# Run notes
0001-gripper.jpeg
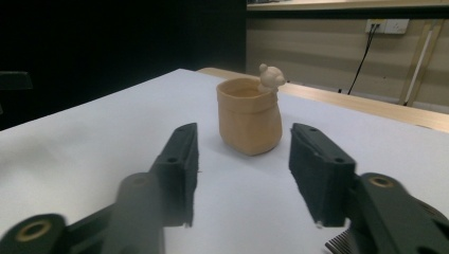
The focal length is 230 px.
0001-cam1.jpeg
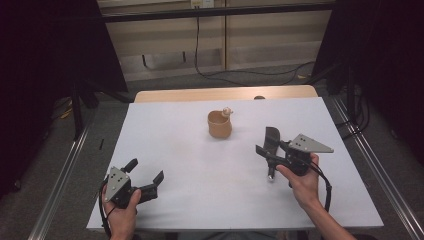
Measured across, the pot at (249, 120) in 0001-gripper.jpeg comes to 7.4 centimetres.
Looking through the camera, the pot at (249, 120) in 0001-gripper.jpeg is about 26.7 centimetres away.
